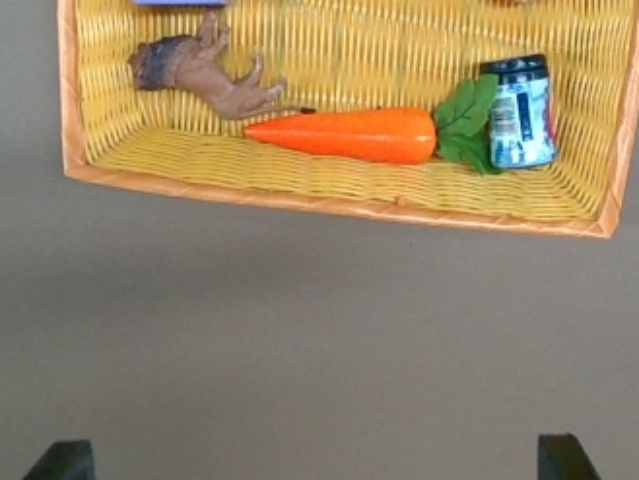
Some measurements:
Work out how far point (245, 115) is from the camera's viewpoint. Approximately 22.0 in
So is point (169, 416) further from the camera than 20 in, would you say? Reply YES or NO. YES
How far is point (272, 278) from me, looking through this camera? Approximately 23.8 in
